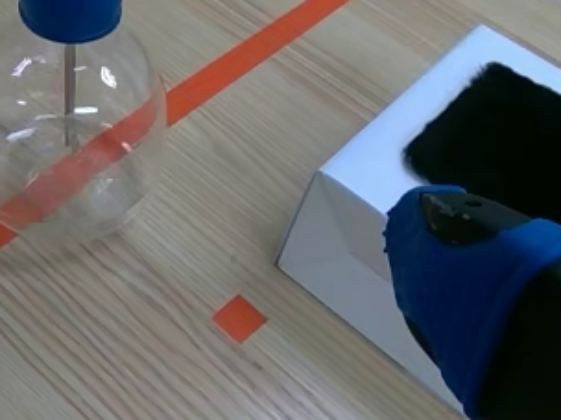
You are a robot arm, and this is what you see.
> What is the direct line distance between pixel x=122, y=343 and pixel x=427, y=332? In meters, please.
0.23 meters.
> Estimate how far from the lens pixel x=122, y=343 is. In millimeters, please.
324 millimeters.
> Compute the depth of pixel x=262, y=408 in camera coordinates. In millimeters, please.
323 millimeters.
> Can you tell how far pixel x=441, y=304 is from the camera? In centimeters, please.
11 centimeters.
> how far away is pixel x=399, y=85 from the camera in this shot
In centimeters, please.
47 centimeters.
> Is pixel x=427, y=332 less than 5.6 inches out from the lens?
Yes.
